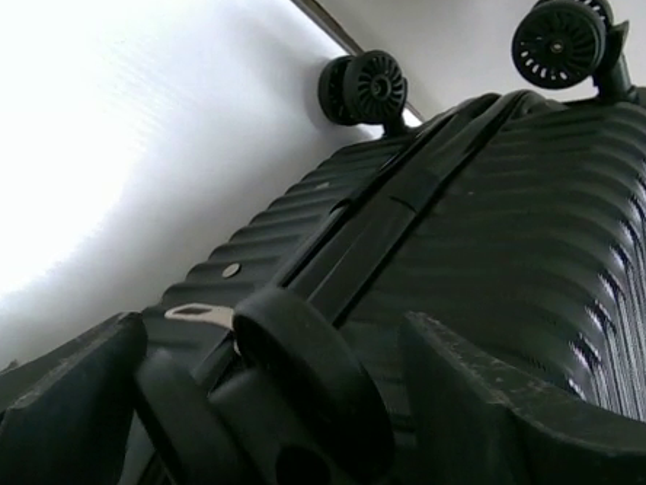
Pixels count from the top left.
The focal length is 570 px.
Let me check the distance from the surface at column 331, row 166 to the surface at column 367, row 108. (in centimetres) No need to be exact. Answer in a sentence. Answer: Going straight from the surface at column 331, row 166 to the surface at column 367, row 108 covers 6 cm.
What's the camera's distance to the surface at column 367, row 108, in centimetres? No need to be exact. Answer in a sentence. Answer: From the lens, the surface at column 367, row 108 is about 41 cm away.
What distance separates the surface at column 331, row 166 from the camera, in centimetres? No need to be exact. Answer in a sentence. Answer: The surface at column 331, row 166 sits 38 cm from the camera.
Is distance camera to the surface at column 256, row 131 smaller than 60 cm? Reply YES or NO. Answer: YES.
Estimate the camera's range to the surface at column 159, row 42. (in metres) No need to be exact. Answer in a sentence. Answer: Looking through the camera, the surface at column 159, row 42 is about 0.31 m away.
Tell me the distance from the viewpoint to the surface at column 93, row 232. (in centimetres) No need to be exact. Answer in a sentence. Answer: The camera is separated from the surface at column 93, row 232 by 27 cm.
